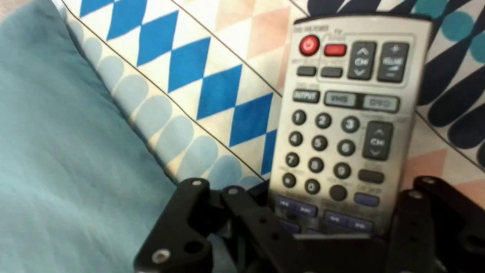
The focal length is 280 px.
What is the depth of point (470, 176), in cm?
15.5
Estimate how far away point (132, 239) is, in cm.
13.4
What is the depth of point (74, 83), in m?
0.152
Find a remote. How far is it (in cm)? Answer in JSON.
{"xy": [357, 59], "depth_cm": 9.6}
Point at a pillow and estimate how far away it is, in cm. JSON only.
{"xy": [86, 187], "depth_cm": 13.4}
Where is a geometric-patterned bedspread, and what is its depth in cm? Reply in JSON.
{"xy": [187, 56], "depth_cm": 16.9}
